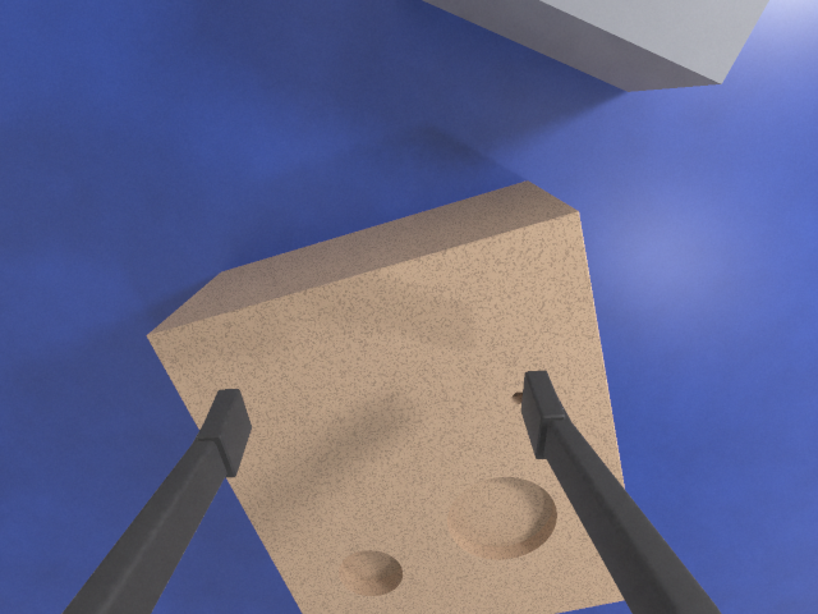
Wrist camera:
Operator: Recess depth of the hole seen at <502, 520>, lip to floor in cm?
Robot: 0.7
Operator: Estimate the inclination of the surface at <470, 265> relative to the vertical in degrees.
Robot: 90
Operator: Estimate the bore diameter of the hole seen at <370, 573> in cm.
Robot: 3.0
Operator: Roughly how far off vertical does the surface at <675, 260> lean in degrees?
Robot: 90
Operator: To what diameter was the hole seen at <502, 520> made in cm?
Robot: 4.9
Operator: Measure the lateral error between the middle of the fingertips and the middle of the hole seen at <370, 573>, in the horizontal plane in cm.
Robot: 11.7
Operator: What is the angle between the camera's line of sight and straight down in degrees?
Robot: 22
